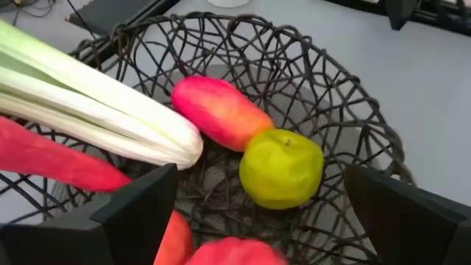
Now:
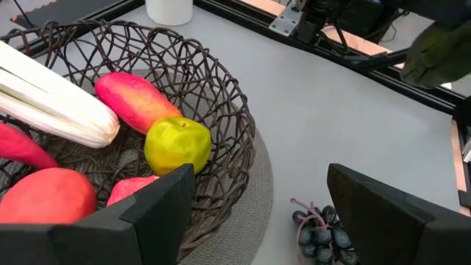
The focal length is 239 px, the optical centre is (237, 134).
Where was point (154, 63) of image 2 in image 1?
[234, 60]
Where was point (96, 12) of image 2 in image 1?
[153, 3]
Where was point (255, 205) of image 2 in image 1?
hidden
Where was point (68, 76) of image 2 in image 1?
[139, 85]
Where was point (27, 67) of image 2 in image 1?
[103, 86]
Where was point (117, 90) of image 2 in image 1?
[199, 101]
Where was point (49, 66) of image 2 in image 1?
[120, 78]
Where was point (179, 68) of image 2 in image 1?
[264, 63]
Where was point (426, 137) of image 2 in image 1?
out of view
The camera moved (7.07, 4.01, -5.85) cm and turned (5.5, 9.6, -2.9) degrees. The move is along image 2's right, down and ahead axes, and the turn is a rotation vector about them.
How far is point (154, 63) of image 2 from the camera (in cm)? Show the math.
Same point in image 1: (234, 60)
Lens distortion: small
Corrected for the turn = (234, 60) rotated by (-5.5, -9.6, 2.9) degrees = (197, 83)
Parallax in x = 197 − 154 = 43 px
Pixels from centre = 197 − 237 = -40 px
Depth = (focal length × move right − pixels from centre × move ahead) / parallax = (239 × 7.07 − (-40) × (-5.85)) / 43 = (1689.73 − 234) / 43 = 1455.73 / 43 = 33.9 cm
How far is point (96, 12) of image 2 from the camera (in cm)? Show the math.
Same point in image 1: (153, 3)
Lens distortion: small
Corrected for the turn = (153, 3) rotated by (-5.5, -9.6, 2.9) degrees = (117, 18)
Parallax in x = 117 − 96 = 21 px
Pixels from centre = 117 − 237 = -120 px
Depth = (focal length × move right − pixels from centre × move ahead) / parallax = (239 × 7.07 − (-120) × (-5.85)) / 21 = (1689.73 − 702) / 21 = 987.73 / 21 = 47.0 cm
